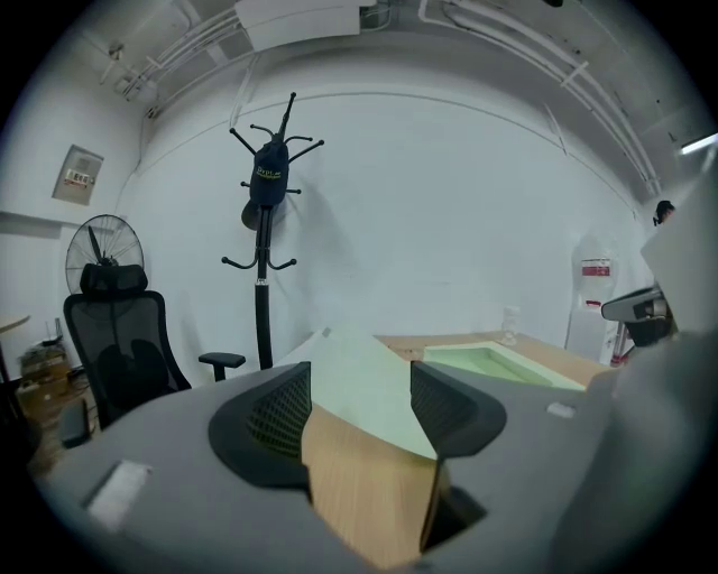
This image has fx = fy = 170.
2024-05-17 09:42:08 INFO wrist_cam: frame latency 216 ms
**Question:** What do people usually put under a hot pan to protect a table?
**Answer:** A trivet

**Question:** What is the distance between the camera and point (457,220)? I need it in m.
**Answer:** 0.681 meters.

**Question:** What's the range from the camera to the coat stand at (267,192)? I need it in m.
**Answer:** 0.477 meters.

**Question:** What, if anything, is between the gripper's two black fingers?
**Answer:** A pale green, flat sheet-like object

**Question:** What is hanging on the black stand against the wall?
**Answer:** A dark cap

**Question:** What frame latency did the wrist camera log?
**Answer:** 216 ms

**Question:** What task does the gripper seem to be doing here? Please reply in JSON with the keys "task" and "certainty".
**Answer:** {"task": "handling a pale green sheet or board over a wooden table", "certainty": "low"}

